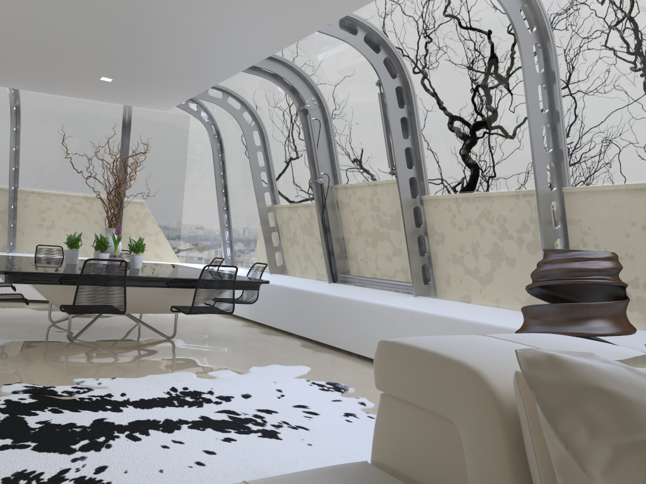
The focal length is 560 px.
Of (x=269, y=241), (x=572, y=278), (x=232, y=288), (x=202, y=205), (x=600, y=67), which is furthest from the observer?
(x=202, y=205)

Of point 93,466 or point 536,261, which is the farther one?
point 536,261

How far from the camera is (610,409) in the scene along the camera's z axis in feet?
3.76

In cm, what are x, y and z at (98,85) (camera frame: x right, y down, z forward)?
(-270, -188, 673)

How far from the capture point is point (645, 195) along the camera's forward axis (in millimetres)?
3790

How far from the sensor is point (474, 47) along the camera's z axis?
4694 mm

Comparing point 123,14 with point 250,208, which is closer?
point 123,14

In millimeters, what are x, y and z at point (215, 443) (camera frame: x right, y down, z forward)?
(-588, 1105, 3057)

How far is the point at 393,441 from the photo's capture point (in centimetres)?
170

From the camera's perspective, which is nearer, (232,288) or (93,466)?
(93,466)

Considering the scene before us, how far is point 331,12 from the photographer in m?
4.21

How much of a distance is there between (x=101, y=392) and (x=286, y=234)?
4441 millimetres

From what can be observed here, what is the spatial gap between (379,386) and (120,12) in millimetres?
4013

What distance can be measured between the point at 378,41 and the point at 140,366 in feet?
12.0

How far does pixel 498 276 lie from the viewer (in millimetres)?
5002

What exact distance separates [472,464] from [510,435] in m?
0.14

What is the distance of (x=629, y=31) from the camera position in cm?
371

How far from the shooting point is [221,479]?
2593 mm

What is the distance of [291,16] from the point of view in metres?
4.33

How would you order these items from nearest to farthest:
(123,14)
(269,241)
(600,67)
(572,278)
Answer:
(572,278)
(600,67)
(123,14)
(269,241)

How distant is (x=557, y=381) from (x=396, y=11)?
4285 mm

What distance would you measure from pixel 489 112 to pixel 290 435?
10.3ft

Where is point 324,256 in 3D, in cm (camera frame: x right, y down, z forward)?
(2, 18, 686)
